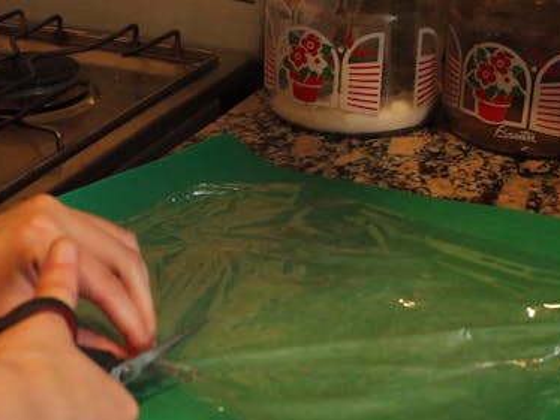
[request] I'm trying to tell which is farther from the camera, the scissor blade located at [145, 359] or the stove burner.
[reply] the stove burner
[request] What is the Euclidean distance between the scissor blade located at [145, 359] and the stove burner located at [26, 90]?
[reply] 17.8 inches
